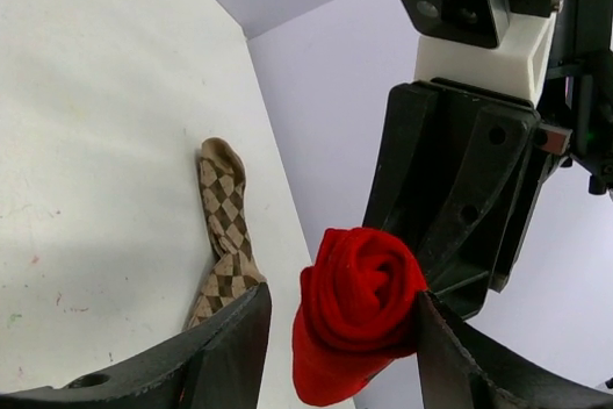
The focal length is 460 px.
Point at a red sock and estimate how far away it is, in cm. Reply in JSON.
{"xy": [362, 284], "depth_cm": 13.5}
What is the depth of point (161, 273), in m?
0.384
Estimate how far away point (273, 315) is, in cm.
55.9
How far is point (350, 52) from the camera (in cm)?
80.2
